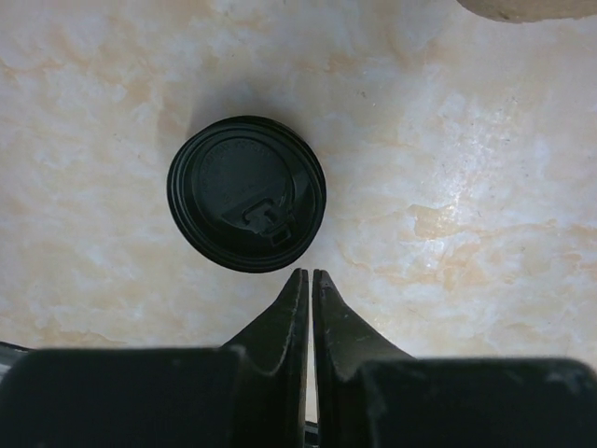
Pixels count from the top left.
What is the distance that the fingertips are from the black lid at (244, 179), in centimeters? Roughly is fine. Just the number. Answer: 11
